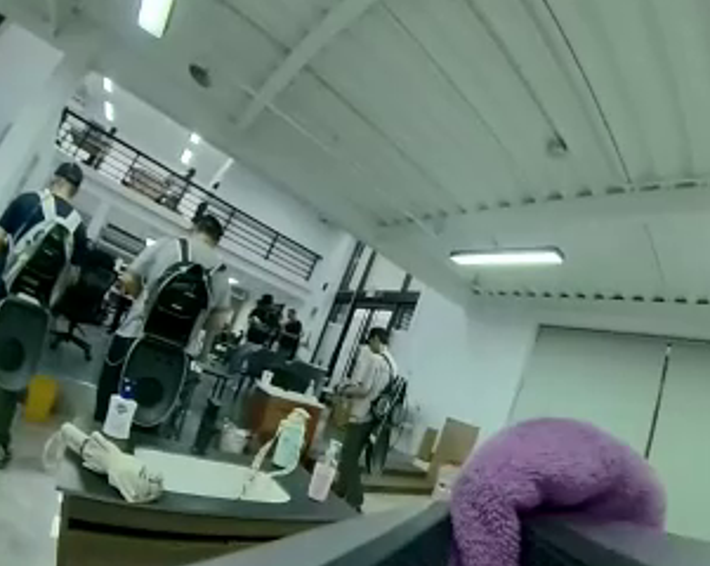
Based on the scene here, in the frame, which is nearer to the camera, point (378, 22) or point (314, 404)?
point (378, 22)

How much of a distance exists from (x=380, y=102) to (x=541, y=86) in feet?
3.591

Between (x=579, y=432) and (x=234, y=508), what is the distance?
37.91 inches

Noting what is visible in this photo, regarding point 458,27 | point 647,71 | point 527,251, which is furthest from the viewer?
point 527,251

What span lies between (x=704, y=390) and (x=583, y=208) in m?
2.383

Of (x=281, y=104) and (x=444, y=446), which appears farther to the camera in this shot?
(x=444, y=446)

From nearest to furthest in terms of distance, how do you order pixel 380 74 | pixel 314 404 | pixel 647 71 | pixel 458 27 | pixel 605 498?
pixel 605 498
pixel 647 71
pixel 458 27
pixel 380 74
pixel 314 404

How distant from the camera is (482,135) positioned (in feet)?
7.360

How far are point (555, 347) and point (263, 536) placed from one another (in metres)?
4.051

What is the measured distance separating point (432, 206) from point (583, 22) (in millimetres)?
2222

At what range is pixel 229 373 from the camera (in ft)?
12.415

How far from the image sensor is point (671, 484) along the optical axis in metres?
2.171

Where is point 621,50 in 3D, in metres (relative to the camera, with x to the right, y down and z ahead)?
(1.131, -1.155, 1.231)

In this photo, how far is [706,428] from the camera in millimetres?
2137

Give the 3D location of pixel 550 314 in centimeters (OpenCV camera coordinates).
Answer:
(241.9, 36.2, 398.4)

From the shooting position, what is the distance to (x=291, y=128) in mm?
3131

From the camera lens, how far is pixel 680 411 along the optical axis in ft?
7.894

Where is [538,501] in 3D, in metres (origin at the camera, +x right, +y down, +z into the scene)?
(0.046, 0.058, 0.075)

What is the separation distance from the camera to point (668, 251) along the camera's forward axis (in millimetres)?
2212

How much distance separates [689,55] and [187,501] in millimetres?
2413

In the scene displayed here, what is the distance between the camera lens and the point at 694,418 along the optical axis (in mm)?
2265

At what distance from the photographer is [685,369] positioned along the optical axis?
100.18 inches
